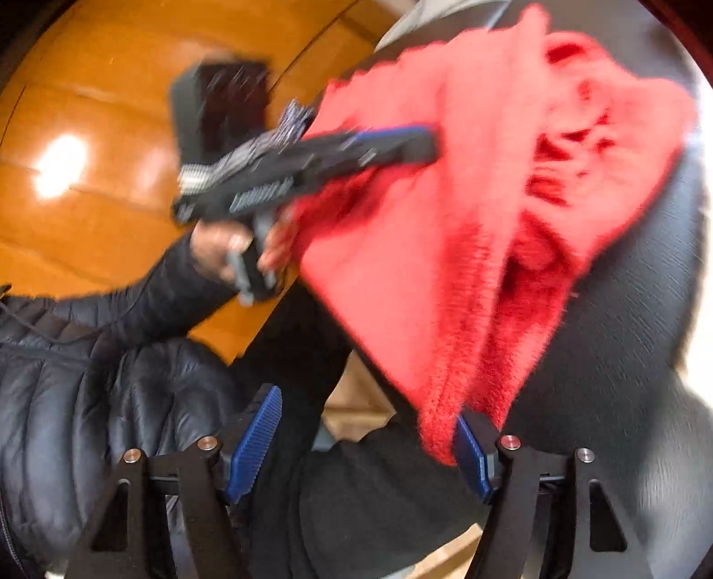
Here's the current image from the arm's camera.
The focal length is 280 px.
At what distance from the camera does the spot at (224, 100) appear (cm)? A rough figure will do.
13 centimeters.
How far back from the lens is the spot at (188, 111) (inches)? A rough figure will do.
5 inches.
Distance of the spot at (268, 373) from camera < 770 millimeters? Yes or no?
Yes.
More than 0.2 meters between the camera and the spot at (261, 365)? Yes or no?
Yes.
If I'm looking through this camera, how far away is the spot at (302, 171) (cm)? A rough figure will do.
13 centimeters.
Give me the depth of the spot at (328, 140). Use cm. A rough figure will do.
14 centimeters.
